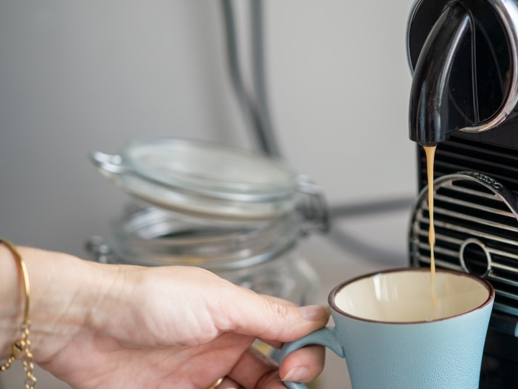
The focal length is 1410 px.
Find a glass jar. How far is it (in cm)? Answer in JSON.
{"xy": [221, 241], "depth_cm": 78.0}
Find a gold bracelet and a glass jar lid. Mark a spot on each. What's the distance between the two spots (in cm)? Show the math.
Gold bracelet: pixel (23, 336), depth ≈ 63.3 cm
Glass jar lid: pixel (201, 179), depth ≈ 78.3 cm
Difference in the image plane ≈ 9.9 cm
Depth difference = 78.3 - 63.3 = 15.0 cm
Distance = √(difference in the image plane² + depth difference²) = √(9.9² + 15.0²) = 18.0 cm
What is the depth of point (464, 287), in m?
0.63
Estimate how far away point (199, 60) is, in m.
0.93
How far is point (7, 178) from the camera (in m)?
0.89
